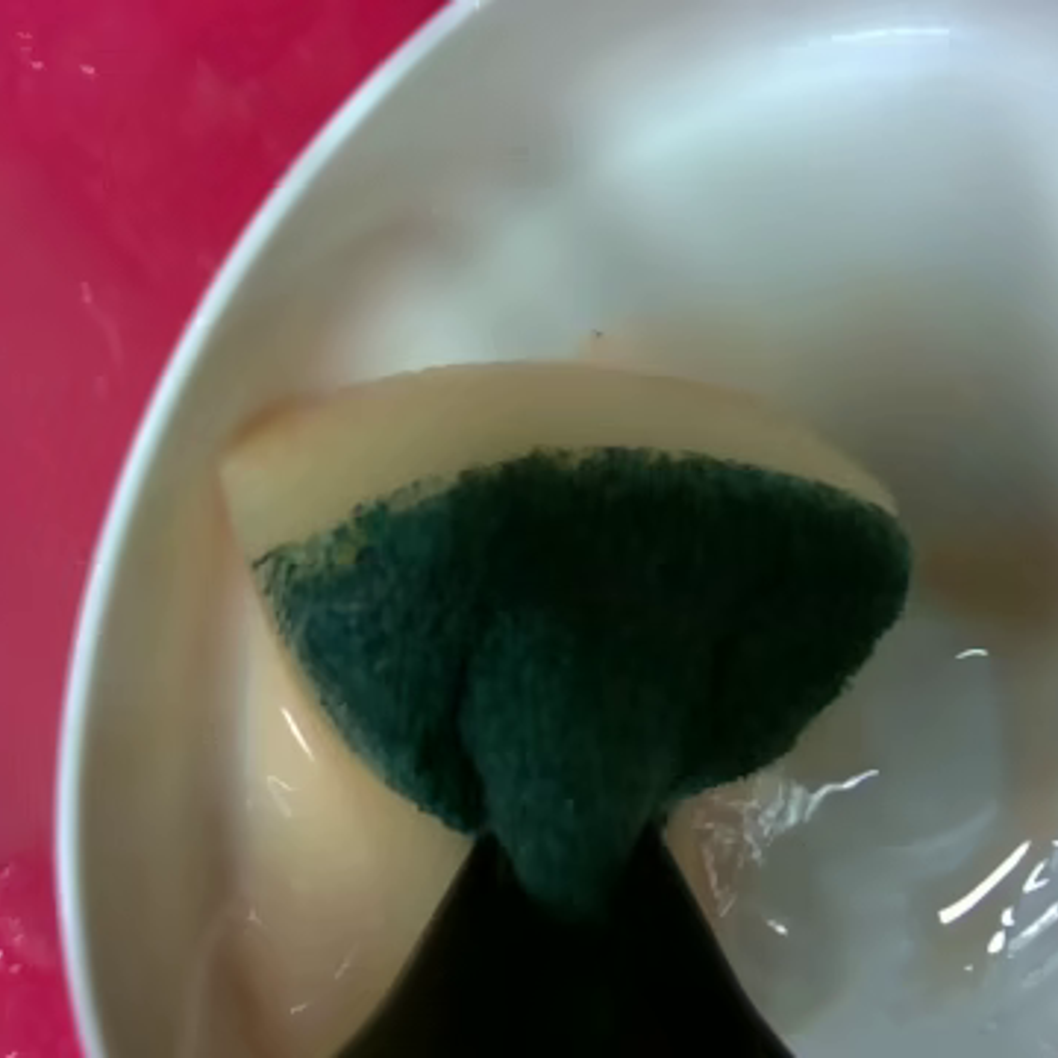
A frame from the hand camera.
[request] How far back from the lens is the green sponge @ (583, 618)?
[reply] ~0.080 metres
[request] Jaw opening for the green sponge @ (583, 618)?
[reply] ~0.041 metres
